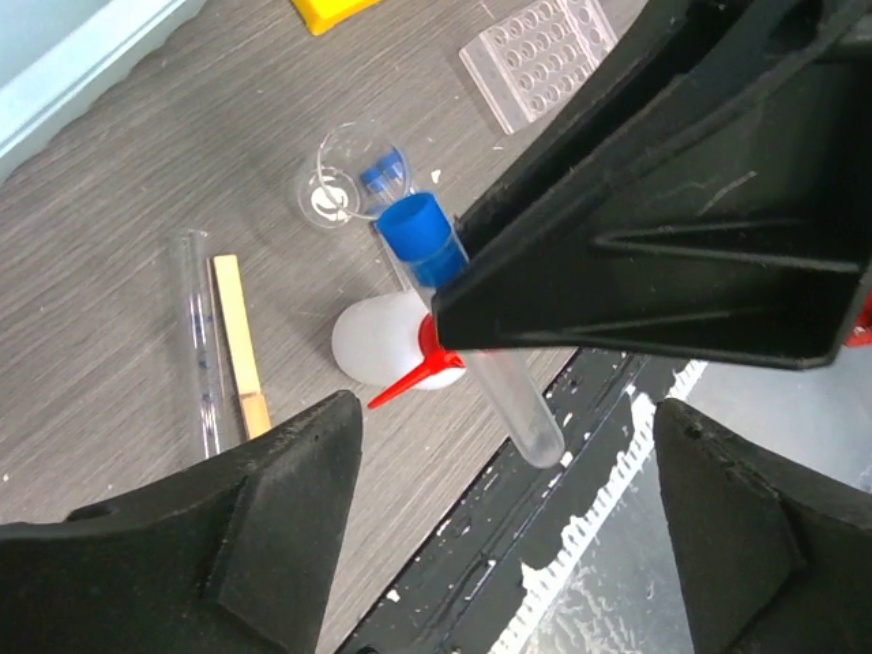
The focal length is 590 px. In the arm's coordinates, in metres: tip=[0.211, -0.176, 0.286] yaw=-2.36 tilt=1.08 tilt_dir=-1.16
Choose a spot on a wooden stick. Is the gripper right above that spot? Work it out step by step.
Wooden stick: pixel (256, 416)
Where the gripper would land: (504, 401)
Error right in the picture ≈ -0.013 m
Error up in the picture ≈ -0.015 m
Picture right, in the arm's axes = (cos(yaw), sin(yaw)) = (cos(-2.36), sin(-2.36)) = (-0.710, -0.704)
Picture up, in the arm's axes = (-sin(yaw), cos(yaw)) = (0.704, -0.710)
Move = error right * picture right + error up * picture up = -0.013 * (-0.710, -0.704) + (-0.015) * (0.704, -0.710) = (-0.001, 0.020) m
Goal = tip + move = (0.211, -0.176) + (-0.001, 0.020) = (0.210, -0.156) m
Distance to move = sqrt((-0.001)^2 + 0.020^2) = 0.02002 m
Lined up (within 0.02 m)? 0.02002 >= 0.02, so no
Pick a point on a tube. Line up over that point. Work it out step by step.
Tube: pixel (416, 230)
Where the gripper would land: (504, 401)
Error right in the picture ≈ -0.038 m
Error up in the picture ≈ 0.032 m
Picture right, in the arm's axes = (cos(yaw), sin(yaw)) = (cos(-2.36), sin(-2.36)) = (-0.710, -0.704)
Picture up, in the arm's axes = (-sin(yaw), cos(yaw)) = (0.704, -0.710)
Move = error right * picture right + error up * picture up = -0.038 * (-0.710, -0.704) + 0.032 * (0.704, -0.710) = (0.050, 0.004) m
Goal = tip + move = (0.211, -0.176) + (0.050, 0.004) = (0.261, -0.172) m
Distance to move = sqrt(0.050^2 + 0.004^2) = 0.050 m
Lined up to begin with (within 0.02 m)? 0.050 >= 0.02, so no
